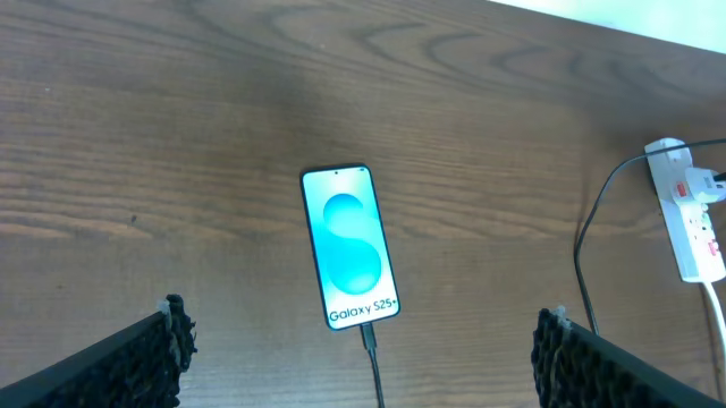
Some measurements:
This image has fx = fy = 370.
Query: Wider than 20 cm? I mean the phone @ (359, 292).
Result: No
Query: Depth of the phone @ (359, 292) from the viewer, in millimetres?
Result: 358 mm
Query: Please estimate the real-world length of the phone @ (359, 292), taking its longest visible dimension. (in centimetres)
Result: 15.8 cm
